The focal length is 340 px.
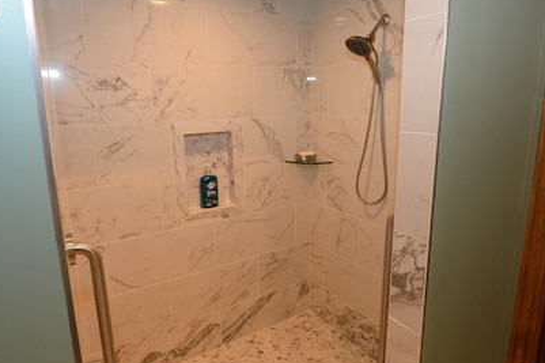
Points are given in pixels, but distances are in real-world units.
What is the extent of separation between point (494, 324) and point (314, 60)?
1.62 metres

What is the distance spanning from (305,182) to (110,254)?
4.05 ft

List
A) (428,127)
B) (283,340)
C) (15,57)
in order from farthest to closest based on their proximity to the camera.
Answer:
(283,340)
(428,127)
(15,57)

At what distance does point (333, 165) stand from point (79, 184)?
1.41 metres

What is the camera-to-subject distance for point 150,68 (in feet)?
5.42

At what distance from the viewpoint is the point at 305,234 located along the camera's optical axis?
2348mm

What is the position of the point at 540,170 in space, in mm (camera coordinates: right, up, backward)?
(944, 41, -1225)

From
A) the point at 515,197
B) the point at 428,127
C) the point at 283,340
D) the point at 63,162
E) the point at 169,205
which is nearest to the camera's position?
the point at 428,127

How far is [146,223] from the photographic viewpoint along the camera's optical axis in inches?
69.8

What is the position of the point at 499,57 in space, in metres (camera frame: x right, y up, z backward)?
(0.67, 0.37, -1.02)

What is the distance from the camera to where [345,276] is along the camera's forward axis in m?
2.17

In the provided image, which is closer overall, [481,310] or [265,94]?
[481,310]

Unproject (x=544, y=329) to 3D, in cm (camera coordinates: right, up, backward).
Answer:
(102, -55, -132)

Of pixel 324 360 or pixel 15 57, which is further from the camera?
pixel 324 360

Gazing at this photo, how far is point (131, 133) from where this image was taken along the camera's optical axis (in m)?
1.66

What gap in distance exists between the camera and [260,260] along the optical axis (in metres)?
2.20

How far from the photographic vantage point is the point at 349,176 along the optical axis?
2.03 meters

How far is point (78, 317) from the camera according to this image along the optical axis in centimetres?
70

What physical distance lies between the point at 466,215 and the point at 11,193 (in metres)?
1.16

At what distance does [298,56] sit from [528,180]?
136 centimetres

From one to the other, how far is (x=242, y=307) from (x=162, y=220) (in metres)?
0.81

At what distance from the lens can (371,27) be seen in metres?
1.75

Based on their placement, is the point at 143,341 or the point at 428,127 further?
the point at 143,341
